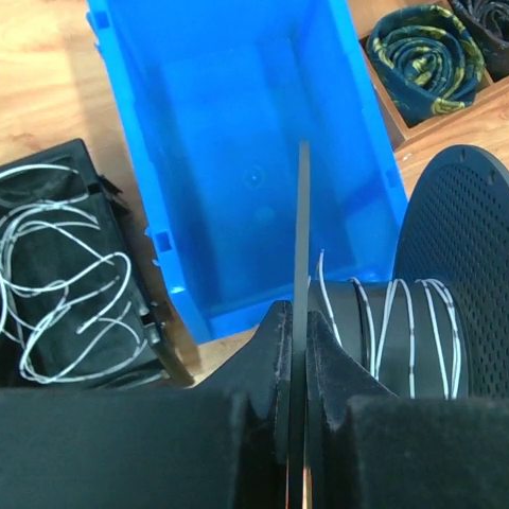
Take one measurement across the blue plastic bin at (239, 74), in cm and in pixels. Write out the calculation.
True size ~ 15.0 cm
Edge pixels: (136, 174), (377, 107)
Apparent size = sqrt((377 - 136)**2 + (174 - 107)**2) = 250 px
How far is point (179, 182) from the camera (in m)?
0.37
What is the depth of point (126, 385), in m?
0.33
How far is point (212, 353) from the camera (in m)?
0.37
